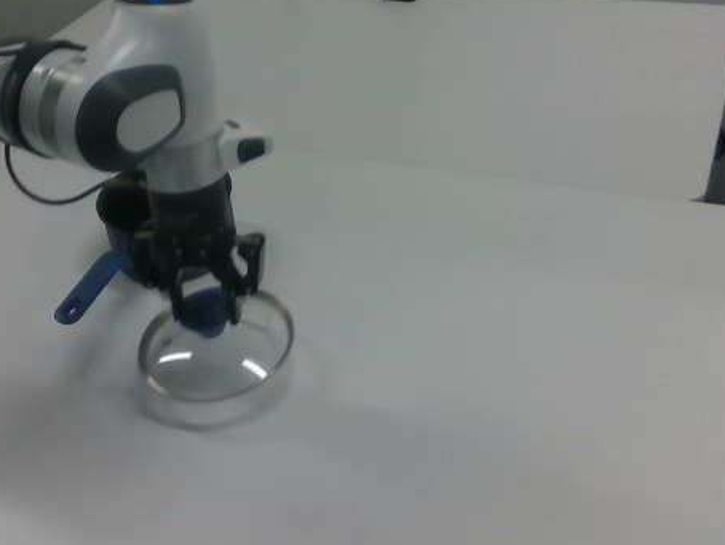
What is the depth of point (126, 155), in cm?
79.7
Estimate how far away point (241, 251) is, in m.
0.955
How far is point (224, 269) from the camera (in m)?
0.973
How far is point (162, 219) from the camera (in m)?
0.923
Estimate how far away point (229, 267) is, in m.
0.975
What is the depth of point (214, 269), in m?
0.959
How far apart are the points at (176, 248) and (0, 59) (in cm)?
25.1
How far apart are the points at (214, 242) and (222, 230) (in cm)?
1.5
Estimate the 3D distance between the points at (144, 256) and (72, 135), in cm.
23.6
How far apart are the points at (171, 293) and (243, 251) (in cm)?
9.5
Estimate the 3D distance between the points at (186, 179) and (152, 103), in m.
0.109
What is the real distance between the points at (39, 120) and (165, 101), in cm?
10.5
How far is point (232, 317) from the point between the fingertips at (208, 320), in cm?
3.6
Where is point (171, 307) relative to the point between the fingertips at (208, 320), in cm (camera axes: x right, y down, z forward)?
-3.8, -1.4, -0.5
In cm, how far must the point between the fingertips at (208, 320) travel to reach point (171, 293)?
5.2
